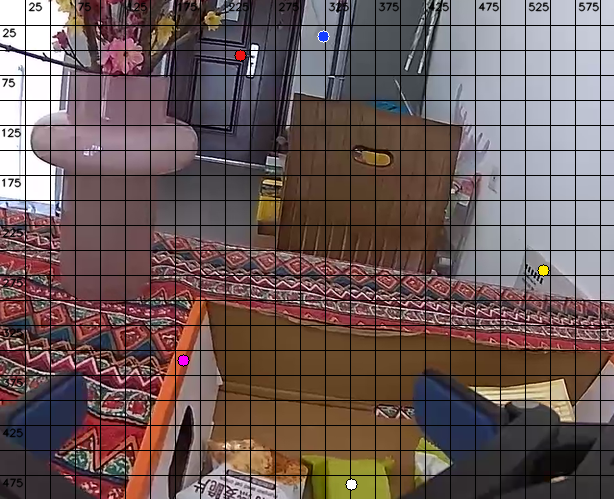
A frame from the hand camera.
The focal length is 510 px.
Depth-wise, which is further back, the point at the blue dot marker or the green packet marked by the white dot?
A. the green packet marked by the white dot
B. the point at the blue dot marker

B. the point at the blue dot marker

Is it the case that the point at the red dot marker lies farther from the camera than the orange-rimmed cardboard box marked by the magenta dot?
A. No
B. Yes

B. Yes

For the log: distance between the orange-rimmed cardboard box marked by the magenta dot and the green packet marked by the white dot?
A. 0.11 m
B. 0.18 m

A. 0.11 m

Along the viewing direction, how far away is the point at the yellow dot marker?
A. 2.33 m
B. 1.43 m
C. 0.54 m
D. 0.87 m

B. 1.43 m

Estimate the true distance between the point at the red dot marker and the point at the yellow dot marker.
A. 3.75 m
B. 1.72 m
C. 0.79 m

A. 3.75 m

